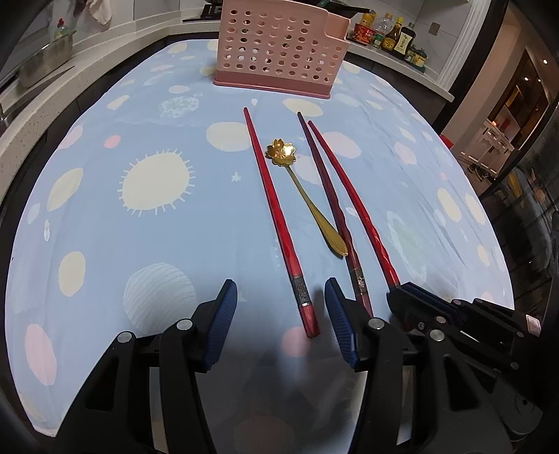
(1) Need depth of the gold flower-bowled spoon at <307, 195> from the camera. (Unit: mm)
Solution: It's roughly 174 mm from the lens.
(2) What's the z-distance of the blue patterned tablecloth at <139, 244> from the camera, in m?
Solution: That's 0.124 m.
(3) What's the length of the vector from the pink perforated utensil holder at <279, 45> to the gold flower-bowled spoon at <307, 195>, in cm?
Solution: roughly 22.0 cm
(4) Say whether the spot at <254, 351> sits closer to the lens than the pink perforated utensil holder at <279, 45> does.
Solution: Yes.
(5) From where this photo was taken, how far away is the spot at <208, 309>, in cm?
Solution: That's 8.9 cm.
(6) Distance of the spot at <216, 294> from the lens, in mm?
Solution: The spot at <216, 294> sits about 120 mm away.
